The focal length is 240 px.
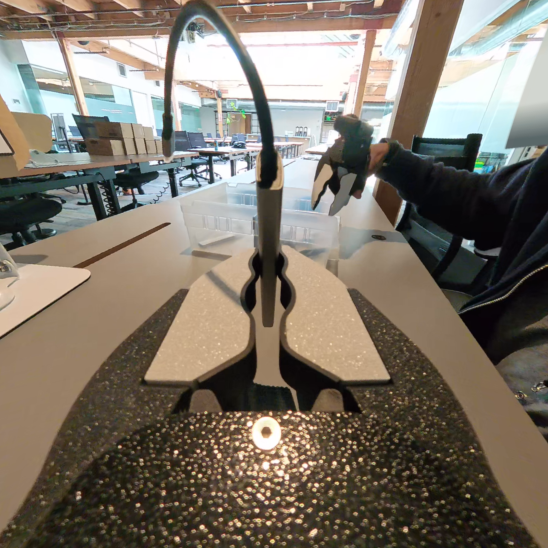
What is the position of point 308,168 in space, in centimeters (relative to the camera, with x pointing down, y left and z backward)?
(-85.6, -27.4, -193.8)

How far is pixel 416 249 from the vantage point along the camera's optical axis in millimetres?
1240

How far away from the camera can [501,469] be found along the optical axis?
181 millimetres

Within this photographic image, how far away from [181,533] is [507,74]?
433.0 cm

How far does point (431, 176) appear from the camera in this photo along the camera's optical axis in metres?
0.472

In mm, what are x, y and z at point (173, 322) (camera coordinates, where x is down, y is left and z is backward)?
(16, 33, -79)

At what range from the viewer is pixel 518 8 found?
2876 mm

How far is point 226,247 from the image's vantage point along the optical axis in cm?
45.7

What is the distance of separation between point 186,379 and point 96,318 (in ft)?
0.996

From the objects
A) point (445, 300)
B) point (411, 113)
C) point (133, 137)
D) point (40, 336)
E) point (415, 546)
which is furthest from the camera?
point (133, 137)

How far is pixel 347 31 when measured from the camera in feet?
15.378

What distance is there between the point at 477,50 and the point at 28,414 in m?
5.561

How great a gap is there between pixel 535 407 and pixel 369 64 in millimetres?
6584

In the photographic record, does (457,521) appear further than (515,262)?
No

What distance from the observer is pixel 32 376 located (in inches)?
8.68

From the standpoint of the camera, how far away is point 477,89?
311.8cm

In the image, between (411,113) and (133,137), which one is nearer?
(411,113)
